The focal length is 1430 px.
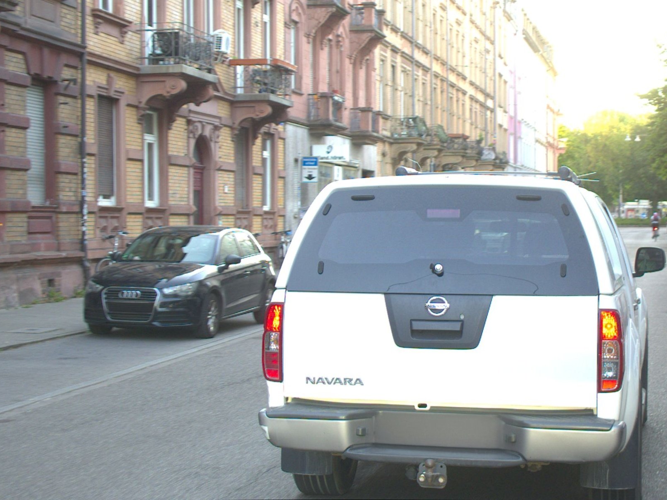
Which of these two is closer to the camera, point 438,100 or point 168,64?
point 168,64

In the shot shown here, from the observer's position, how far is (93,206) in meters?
26.1

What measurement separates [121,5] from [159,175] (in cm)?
381

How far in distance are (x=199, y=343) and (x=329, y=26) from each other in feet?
87.5

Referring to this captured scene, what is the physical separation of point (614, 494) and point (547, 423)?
2.44ft

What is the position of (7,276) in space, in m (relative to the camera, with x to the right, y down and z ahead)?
(-5.08, 0.41, 22.26)

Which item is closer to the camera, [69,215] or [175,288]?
[175,288]

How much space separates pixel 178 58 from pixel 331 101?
12608 millimetres

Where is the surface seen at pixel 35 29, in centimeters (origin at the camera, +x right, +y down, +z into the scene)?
(-486, -357, 2326)

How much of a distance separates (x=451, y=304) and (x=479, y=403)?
46 cm

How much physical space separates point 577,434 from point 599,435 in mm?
98

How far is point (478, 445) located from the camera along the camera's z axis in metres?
6.47

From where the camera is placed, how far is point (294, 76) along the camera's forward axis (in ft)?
118

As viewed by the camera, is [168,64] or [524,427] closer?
[524,427]

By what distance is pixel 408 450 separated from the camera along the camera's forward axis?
658cm

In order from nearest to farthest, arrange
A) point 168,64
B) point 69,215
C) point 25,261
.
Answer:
point 25,261 → point 69,215 → point 168,64

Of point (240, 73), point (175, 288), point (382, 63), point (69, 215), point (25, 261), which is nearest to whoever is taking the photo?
point (175, 288)

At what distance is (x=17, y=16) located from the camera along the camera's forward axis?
2245 centimetres

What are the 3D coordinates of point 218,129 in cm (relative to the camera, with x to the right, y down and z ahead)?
(-267, -279, 3321)

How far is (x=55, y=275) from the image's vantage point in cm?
2429

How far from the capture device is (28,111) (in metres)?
23.4

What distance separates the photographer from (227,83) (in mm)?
33621

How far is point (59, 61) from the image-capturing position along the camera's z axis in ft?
80.6
